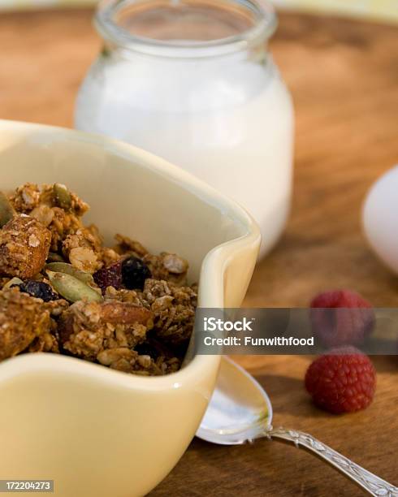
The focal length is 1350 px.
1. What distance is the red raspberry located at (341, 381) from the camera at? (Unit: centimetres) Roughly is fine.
The red raspberry located at (341, 381) sits about 41 cm away.
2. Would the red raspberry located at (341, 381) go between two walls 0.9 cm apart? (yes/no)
No.
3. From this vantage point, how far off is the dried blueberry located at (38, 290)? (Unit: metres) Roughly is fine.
That's 0.36 m.
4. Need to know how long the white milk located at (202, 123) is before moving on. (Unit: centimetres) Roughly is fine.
About 8 cm.
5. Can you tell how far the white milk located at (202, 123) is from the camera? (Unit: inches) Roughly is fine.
About 18 in.
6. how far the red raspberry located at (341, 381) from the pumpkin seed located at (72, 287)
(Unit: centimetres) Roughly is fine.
My estimate is 9 cm.
